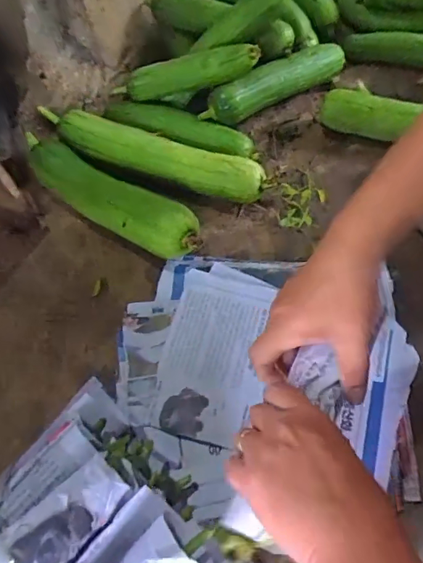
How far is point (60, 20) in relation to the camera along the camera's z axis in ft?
2.302

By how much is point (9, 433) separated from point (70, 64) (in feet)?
1.843

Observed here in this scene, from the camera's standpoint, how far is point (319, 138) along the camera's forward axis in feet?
2.352

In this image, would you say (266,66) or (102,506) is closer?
(102,506)

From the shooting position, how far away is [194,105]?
67.8 centimetres

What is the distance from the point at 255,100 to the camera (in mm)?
666

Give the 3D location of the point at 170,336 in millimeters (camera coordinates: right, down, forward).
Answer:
(-50, 67, 554)

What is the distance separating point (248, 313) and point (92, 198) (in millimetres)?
264

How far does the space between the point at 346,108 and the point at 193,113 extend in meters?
0.227

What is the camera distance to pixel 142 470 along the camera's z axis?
1.409ft

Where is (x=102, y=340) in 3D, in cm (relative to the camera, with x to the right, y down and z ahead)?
(-14.1, 7.7, 58.5)

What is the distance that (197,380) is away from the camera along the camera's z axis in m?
0.519

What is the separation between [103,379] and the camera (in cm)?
53.1

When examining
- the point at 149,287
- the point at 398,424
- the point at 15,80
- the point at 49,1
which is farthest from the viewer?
the point at 15,80

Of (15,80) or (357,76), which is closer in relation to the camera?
(357,76)

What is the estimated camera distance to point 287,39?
694mm

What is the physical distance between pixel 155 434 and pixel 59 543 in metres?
0.194

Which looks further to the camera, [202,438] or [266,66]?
[266,66]

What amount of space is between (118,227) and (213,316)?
6.87 inches

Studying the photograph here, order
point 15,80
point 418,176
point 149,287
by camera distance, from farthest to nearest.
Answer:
point 15,80, point 149,287, point 418,176

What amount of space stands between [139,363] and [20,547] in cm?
24.8

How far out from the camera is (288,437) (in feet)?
0.935

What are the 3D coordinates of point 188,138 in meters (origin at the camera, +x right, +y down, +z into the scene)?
(-0.034, -0.209, 0.657)
